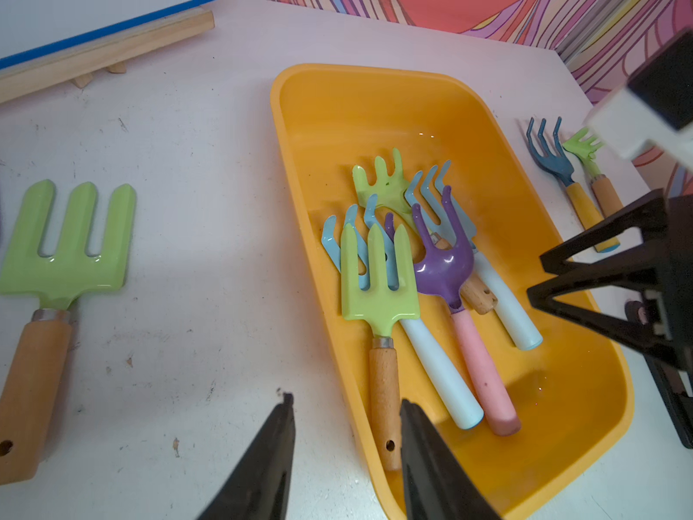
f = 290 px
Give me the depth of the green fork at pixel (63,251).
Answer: 207 millimetres.
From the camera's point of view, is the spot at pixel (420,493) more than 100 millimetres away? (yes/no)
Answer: No.
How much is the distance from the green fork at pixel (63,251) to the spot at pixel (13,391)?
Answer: 90 millimetres.
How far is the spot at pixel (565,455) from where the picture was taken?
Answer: 207 millimetres.
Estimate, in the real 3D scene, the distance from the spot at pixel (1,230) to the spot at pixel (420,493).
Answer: 304 millimetres.
